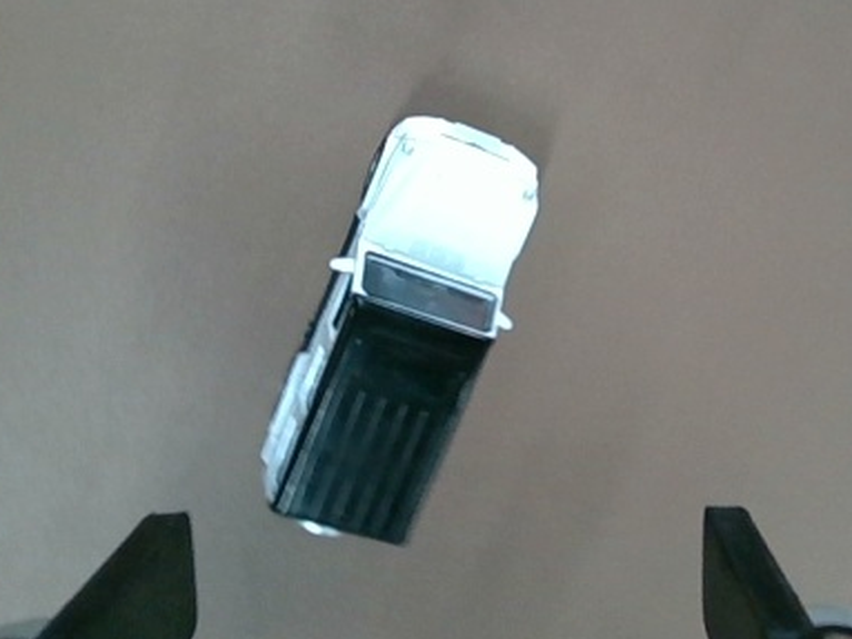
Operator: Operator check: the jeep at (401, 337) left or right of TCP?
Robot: left
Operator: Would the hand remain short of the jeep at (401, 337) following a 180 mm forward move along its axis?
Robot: nope
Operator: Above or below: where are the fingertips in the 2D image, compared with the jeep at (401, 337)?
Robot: below
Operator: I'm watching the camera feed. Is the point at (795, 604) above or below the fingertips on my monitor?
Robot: below
